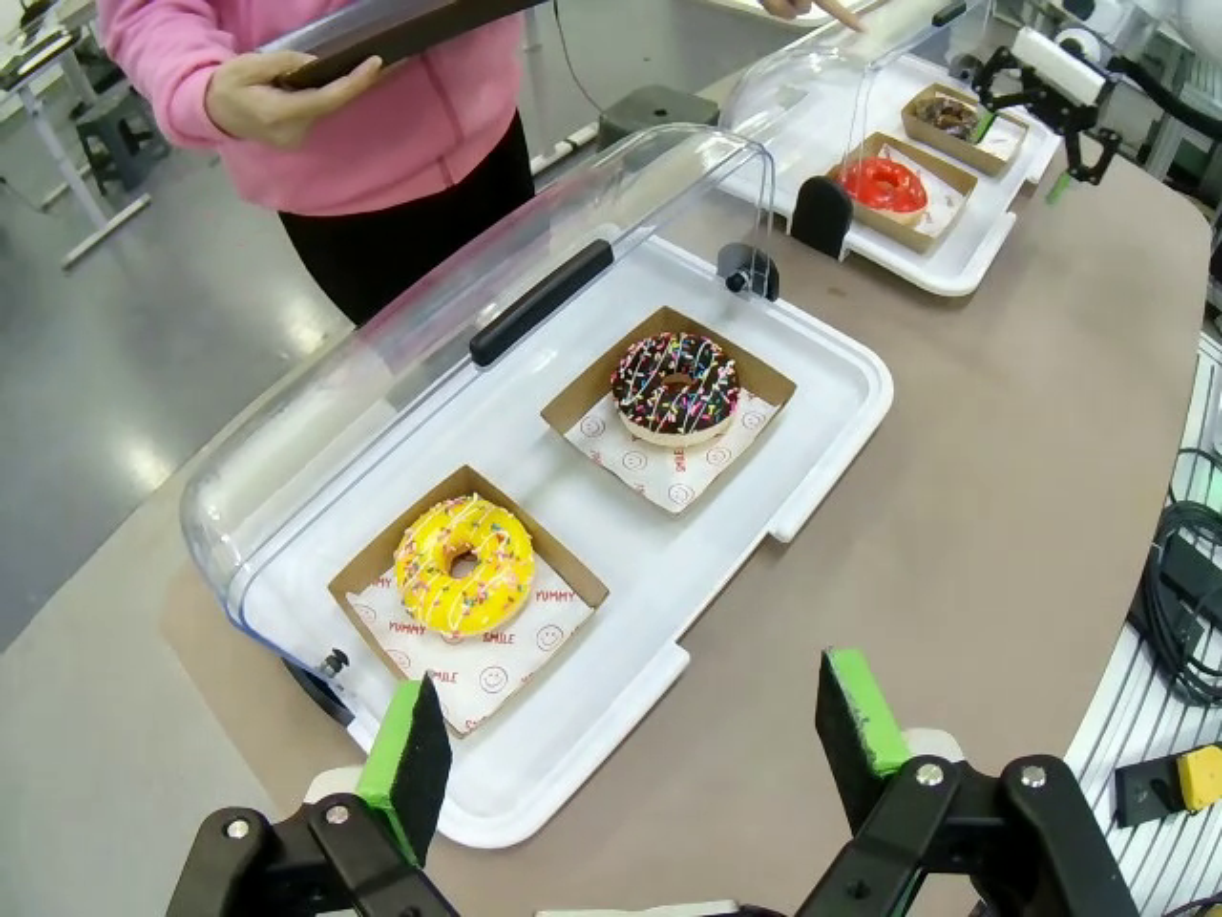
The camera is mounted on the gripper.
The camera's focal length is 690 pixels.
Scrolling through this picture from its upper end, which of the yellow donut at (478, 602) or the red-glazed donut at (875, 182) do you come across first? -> the red-glazed donut
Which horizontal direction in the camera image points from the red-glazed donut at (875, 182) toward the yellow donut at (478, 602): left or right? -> left
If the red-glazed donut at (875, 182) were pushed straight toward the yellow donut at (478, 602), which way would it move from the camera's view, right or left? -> left
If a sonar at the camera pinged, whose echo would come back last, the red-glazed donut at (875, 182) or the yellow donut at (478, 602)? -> the red-glazed donut
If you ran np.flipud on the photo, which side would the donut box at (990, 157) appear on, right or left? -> right
